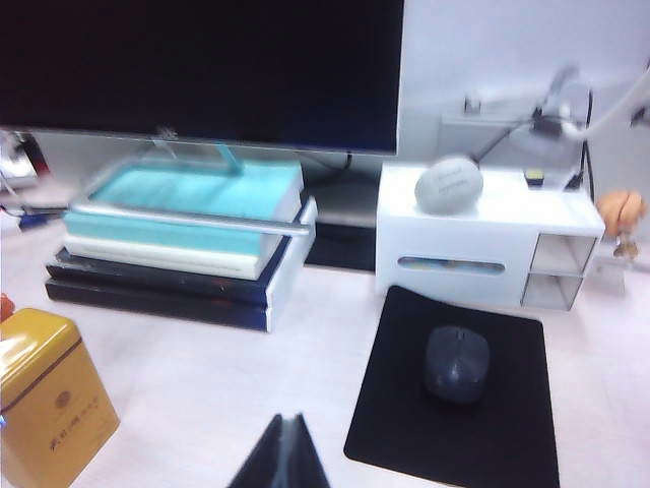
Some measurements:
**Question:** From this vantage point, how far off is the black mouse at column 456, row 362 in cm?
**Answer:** 45.0 centimeters.

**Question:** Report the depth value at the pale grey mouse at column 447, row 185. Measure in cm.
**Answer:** 49.2 centimeters.

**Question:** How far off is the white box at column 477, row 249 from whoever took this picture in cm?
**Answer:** 51.4 centimeters.

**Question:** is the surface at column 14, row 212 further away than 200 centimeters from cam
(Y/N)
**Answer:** N.

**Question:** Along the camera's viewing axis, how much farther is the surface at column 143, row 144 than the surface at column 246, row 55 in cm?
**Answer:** 27.9 centimeters.

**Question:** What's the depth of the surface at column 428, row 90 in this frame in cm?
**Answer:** 67.4 centimeters.

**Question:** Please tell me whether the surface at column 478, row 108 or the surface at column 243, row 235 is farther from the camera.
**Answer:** The surface at column 478, row 108.

